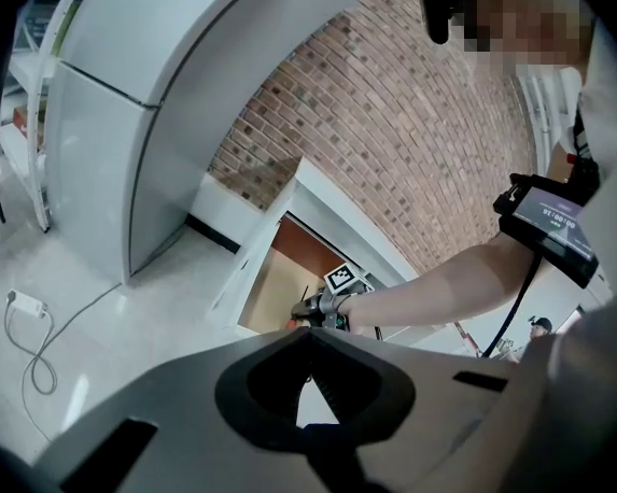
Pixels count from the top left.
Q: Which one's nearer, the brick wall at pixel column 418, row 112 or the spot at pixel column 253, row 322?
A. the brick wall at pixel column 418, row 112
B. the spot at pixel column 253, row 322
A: B. the spot at pixel column 253, row 322
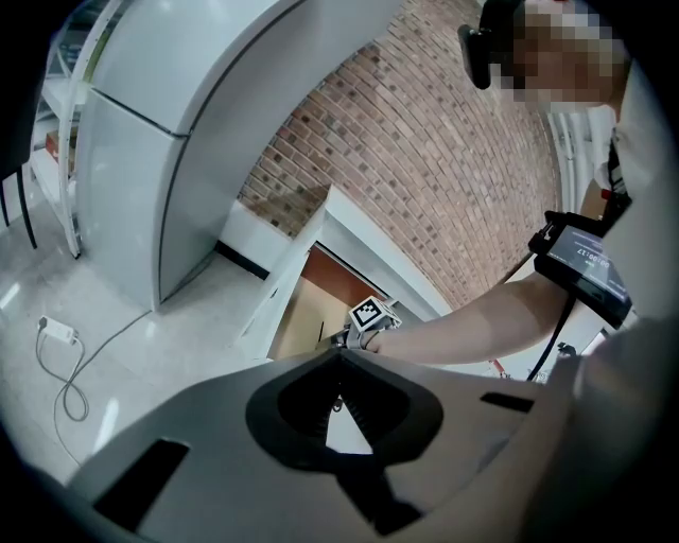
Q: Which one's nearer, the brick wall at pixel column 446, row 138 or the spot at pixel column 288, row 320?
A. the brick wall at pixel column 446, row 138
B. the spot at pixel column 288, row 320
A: B. the spot at pixel column 288, row 320
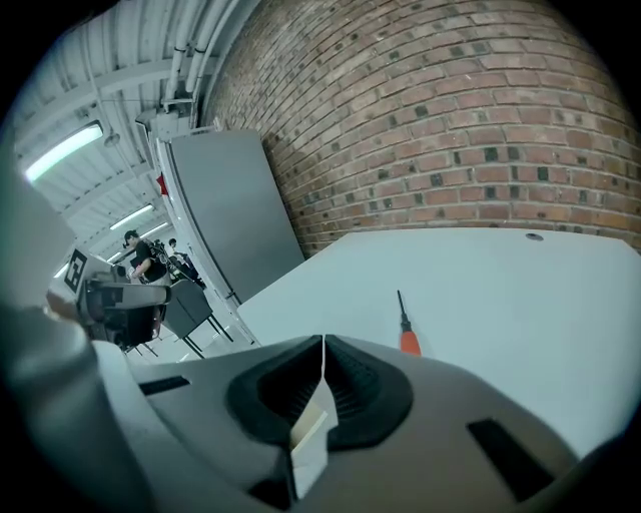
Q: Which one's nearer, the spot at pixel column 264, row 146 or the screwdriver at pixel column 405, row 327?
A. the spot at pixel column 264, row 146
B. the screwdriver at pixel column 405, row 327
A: B. the screwdriver at pixel column 405, row 327
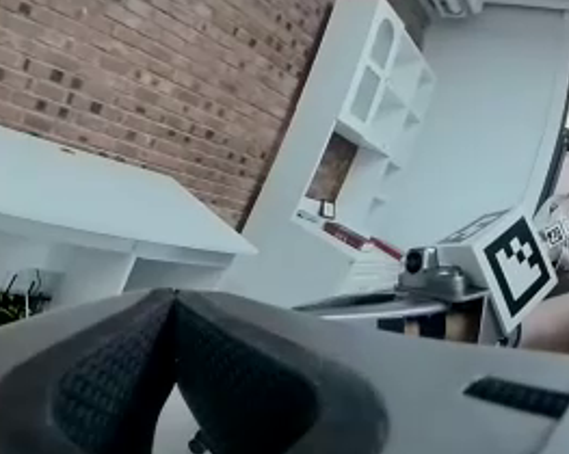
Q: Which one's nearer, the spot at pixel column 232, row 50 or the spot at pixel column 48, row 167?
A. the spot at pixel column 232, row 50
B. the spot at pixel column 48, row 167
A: B. the spot at pixel column 48, row 167
